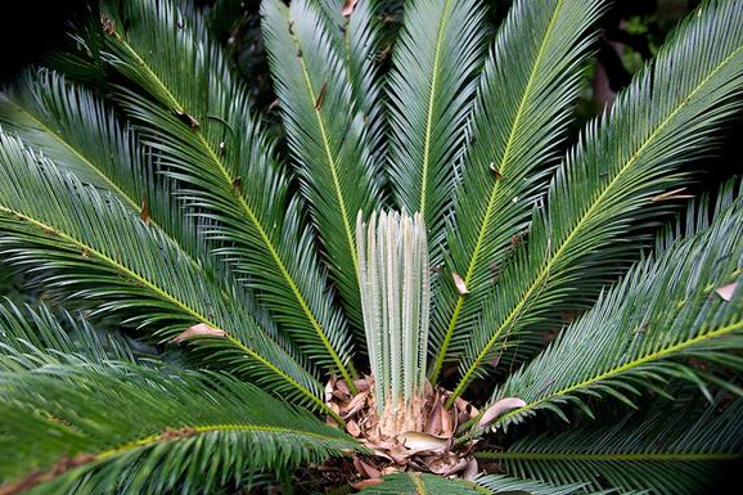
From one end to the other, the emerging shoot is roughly 1 ft.
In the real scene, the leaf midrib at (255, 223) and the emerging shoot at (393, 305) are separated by 1 ft, point to point.
